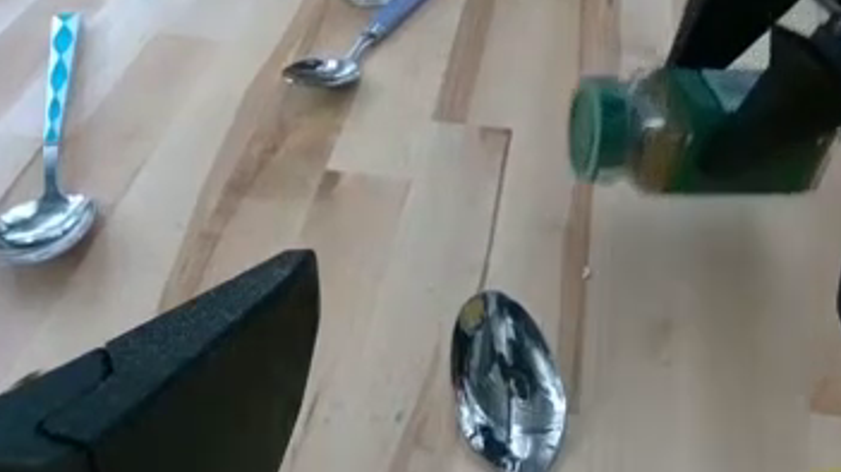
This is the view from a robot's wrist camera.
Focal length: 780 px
[INFO] claw tip to the jar at pixel (696, 142) distance (centimeters): 21.3
[INFO] jaw tip to the spoon at pixel (509, 389) distance (centimeters): 18.2
